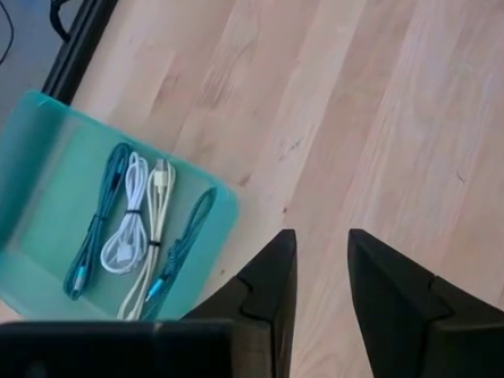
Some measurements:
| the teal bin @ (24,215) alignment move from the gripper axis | Left by 31.8 centimetres; down by 13.2 centimetres. |
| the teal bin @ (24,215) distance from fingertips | 45.0 centimetres. |
